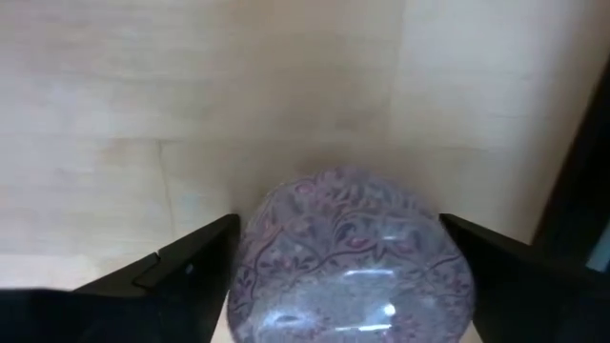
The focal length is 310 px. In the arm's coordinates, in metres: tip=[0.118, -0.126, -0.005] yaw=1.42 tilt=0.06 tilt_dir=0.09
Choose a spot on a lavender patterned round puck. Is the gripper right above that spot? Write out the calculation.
Lavender patterned round puck: pixel (353, 257)
Where the gripper would land: (336, 226)
Gap right in the image ≈ 0.000 m
Gap up in the image ≈ 0.013 m (as if seen from straight overhead; perspective puts the point's pixel below the landing spot)
Image right, in the arm's axes = (cos(yaw), sin(yaw)) = (cos(1.42), sin(1.42)) = (0.150, 0.989)
Image up, in the arm's axes = (-sin(yaw), cos(yaw)) = (-0.989, 0.150)
Move = gap right × image right + gap up × image up = 0.000 × (0.150, 0.989) + 0.013 × (-0.989, 0.150) = (-0.013, 0.002) m
Target = tip + move = (0.118, -0.126) + (-0.013, 0.002) = (0.105, -0.124) m
Distance to move = √((-0.013)² + 0.002²) = 0.013 m
Lined up (within 0.02 m)? 0.013 < 0.02, so yes
